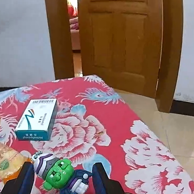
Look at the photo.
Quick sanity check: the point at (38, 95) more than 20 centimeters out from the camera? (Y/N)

Y.

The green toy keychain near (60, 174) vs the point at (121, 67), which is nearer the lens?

The green toy keychain near (60, 174), it seems.

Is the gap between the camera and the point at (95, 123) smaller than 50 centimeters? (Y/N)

Y.

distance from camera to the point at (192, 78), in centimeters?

The camera is 113.7 centimeters from the point at (192, 78).

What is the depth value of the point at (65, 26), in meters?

I'd say 1.222 meters.

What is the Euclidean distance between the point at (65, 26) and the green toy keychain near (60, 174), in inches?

I'd say 51.5 inches.

